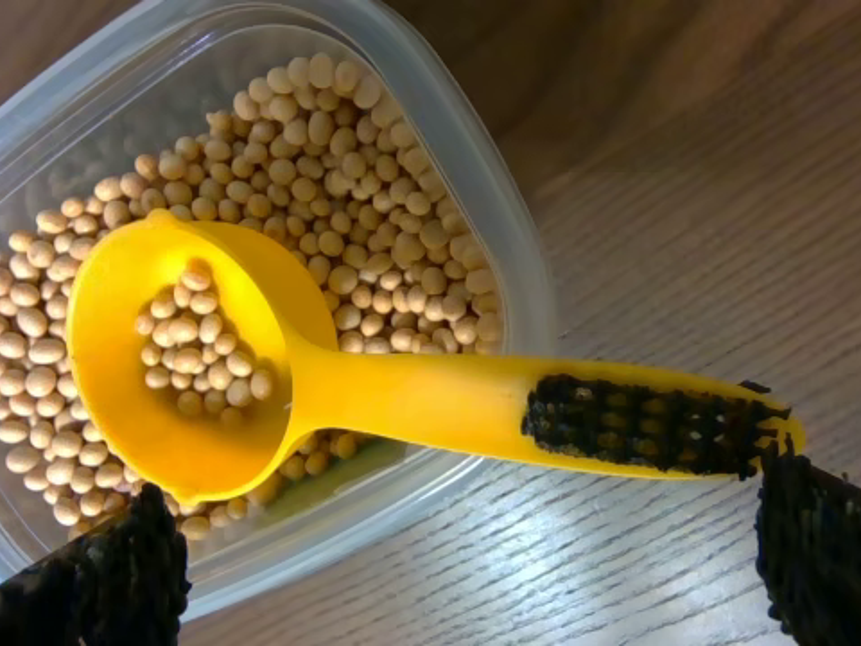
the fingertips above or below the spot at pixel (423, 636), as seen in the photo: Above.
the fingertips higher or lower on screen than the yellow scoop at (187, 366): Lower.
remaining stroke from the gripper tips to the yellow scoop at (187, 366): 7 centimetres.
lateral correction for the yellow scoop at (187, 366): Left.
